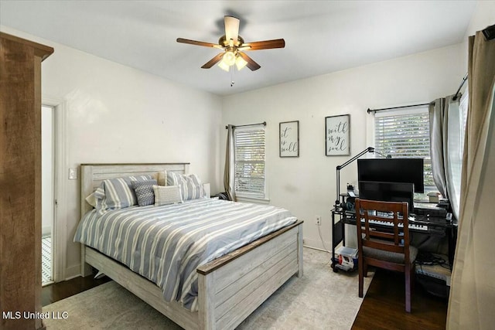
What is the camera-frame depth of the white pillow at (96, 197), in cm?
277.5
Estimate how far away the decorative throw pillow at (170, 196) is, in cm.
303.0
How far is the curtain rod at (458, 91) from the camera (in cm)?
252.0
